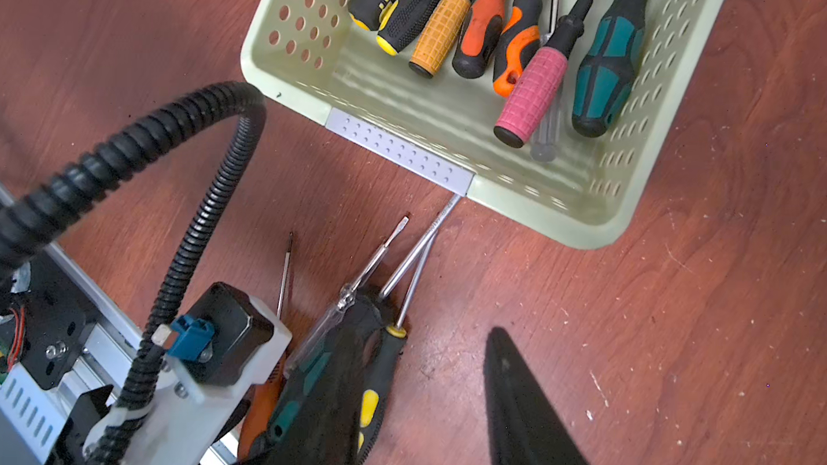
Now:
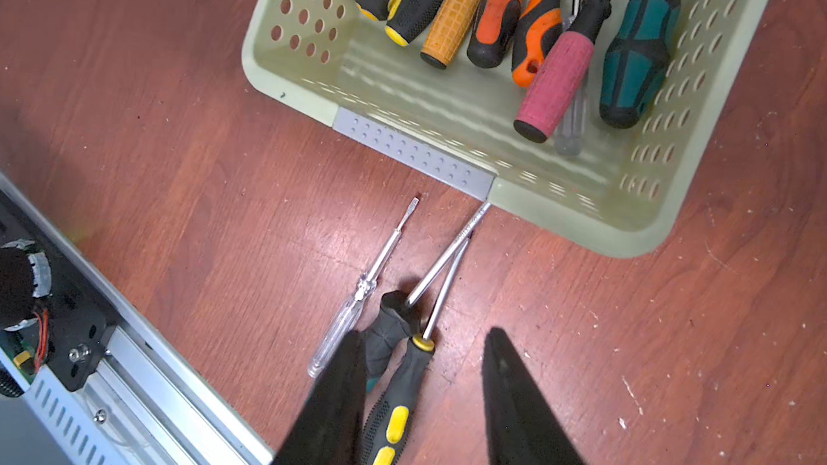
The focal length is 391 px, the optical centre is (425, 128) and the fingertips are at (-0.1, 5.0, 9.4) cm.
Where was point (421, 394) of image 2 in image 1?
[394, 381]
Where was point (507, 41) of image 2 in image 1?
[489, 54]
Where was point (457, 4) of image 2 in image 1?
[444, 18]
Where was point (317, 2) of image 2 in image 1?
[313, 11]
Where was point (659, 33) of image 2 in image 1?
[625, 51]
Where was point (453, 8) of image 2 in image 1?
[441, 21]
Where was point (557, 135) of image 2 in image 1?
[533, 141]
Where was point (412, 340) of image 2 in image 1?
[385, 329]
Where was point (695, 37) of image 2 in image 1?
[656, 55]
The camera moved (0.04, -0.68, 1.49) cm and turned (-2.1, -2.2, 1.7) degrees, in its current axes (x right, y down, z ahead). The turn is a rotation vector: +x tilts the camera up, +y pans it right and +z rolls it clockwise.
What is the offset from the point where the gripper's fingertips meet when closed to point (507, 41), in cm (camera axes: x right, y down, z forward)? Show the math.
In image 1: (489, 54)
Lens distortion: small
Corrected for the turn = (489, 54) rotated by (2.1, 2.2, -1.7) degrees = (503, 36)
Disparity in y = 36 - 41 = -5 px, too small to triangulate
Estimated depth ≈ 23.3 cm
Right of the camera ≈ 4.9 cm
Down from the camera ≈ -4.9 cm
From the fingertips = (right, down, depth) - fingertips = (4.9, -4.9, 23.3) - (-0.1, 5.0, 9.4) = (5.0, -9.9, 13.9) cm
Between the fingers? no
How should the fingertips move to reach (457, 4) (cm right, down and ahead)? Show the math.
In image 1: (444, 18)
Lens distortion: small
Corrected for the turn = (444, 18) rotated by (2.1, 2.2, -1.7) degrees = (456, 1)
Disparity in y = 1 - 4 = -3 px, too small to triangulate
Estimated depth ≈ 23.8 cm
Right of the camera ≈ 2.0 cm
Down from the camera ≈ -7.1 cm
From the fingertips = (right, down, depth) - fingertips = (2.0, -7.1, 23.8) - (-0.1, 5.0, 9.4) = (2.1, -12.1, 14.4) cm
Between the fingers? no
